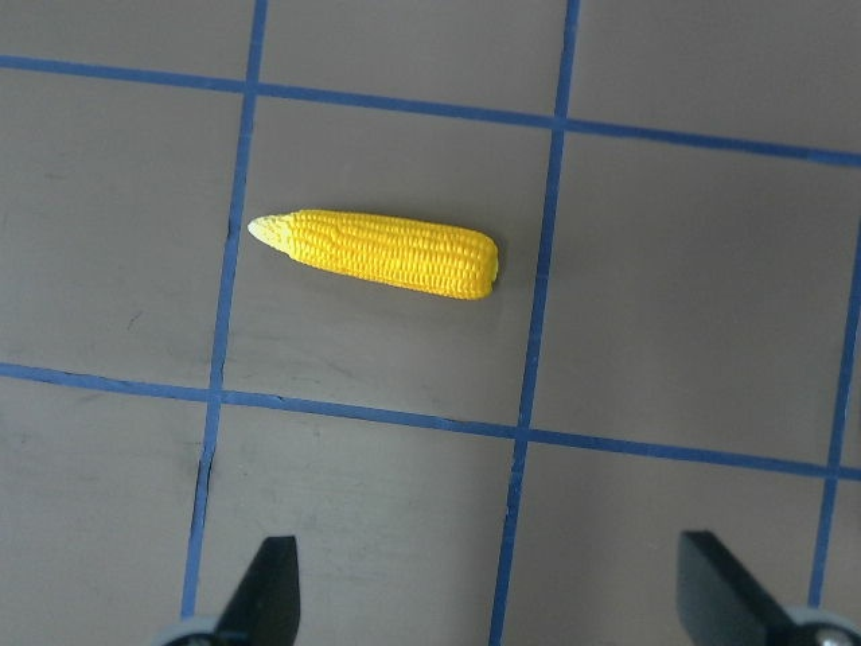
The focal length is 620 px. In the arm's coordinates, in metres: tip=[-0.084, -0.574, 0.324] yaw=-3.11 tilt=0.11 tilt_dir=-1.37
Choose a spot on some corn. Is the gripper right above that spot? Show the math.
Corn: pixel (423, 256)
Spot straight below the gripper: (458, 399)
Offset right in the picture ≈ -0.025 m
Offset up in the picture ≈ 0.106 m
Picture right, in the arm's axes = (cos(yaw), sin(yaw)) = (cos(-3.11), sin(-3.11)) = (-1.000, -0.032)
Picture up, in the arm's axes = (-sin(yaw), cos(yaw)) = (0.032, -1.000)
Move = offset right × picture right + offset up × picture up = -0.025 × (-1.000, -0.032) + 0.106 × (0.032, -1.000) = (0.028, -0.105) m
New position = tip + move = (-0.084, -0.574) + (0.028, -0.105) = (-0.056, -0.679) m
Length of the move = √(0.028² + (-0.105)²) = 0.109 m
Lined up (within 0.02 m)? 0.109 ≥ 0.02, so no
